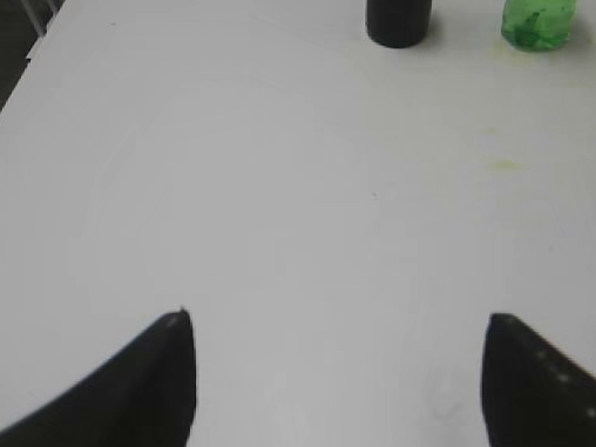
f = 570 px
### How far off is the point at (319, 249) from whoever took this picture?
42.7 cm

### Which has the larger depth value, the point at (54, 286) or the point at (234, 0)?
The point at (234, 0)

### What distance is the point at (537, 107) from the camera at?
50.9 cm

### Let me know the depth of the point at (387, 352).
37.5 cm

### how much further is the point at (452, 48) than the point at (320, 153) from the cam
7.8 cm

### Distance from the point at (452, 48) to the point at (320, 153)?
19.4 cm

